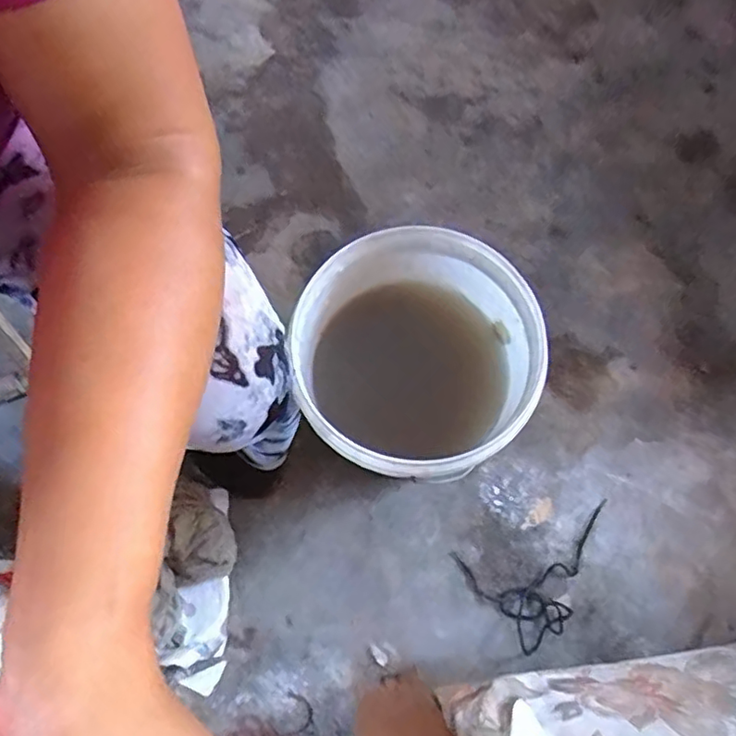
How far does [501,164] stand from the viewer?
93.1 centimetres

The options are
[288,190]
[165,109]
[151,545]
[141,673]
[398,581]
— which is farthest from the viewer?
[288,190]

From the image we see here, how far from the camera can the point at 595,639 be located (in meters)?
0.73

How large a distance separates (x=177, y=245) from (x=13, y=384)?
65.7cm

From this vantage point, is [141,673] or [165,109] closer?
[141,673]

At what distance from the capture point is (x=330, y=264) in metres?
0.62

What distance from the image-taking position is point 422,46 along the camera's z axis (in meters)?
0.98

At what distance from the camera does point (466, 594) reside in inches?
29.37

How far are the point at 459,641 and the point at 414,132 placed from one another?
74.1 cm

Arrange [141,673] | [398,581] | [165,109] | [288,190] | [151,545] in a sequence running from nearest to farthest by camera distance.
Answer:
1. [141,673]
2. [151,545]
3. [165,109]
4. [398,581]
5. [288,190]

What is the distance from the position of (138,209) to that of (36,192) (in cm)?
15.0

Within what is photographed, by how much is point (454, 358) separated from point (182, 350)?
586 mm

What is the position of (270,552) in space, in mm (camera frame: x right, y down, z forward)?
(-125, 236, 758)

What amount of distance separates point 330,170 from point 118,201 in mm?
683

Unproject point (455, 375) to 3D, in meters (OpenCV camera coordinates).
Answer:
(0.122, 0.011, 0.827)

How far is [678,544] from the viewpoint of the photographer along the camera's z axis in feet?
2.49

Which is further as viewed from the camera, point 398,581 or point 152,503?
point 398,581

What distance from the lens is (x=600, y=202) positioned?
0.89 meters

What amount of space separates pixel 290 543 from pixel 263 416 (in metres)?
0.45

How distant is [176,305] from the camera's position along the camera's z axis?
0.896 feet

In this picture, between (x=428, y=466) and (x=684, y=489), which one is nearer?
(x=428, y=466)

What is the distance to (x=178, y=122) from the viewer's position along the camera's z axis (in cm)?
28.2

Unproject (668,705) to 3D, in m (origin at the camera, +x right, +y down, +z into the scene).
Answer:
(0.242, 0.271, 0.476)
